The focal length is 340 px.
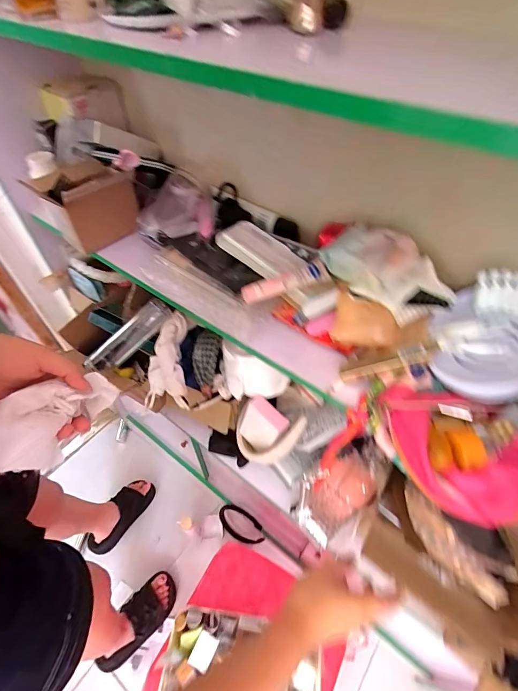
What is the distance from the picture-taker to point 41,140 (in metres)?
0.592

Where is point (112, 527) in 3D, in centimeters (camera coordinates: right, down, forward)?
(-45.2, 56.1, 104.1)

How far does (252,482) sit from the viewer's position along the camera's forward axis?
25.52 inches

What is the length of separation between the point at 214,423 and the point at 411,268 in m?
0.449

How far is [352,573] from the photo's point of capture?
386 millimetres

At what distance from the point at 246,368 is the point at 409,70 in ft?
1.440

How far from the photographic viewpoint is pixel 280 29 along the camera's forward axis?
0.325 m

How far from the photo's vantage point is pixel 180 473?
1.248m

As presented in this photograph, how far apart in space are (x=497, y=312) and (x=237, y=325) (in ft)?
1.080

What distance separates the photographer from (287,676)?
0.289 m

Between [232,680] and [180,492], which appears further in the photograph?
[180,492]

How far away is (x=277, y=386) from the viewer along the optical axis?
595mm

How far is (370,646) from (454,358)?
976 mm

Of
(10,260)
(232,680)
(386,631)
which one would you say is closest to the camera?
(232,680)

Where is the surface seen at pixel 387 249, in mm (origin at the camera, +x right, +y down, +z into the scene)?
(158, -117, 417)

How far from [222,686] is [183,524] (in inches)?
30.96

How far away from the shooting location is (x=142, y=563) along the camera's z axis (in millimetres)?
1075

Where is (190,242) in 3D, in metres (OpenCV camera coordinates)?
(-0.107, -0.162, 0.535)

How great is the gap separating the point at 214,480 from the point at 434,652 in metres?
0.714

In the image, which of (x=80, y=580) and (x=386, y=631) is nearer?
(x=80, y=580)

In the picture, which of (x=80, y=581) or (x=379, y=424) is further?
(x=80, y=581)

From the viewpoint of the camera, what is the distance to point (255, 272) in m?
0.491

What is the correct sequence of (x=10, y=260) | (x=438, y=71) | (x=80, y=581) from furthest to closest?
(x=10, y=260) > (x=80, y=581) > (x=438, y=71)
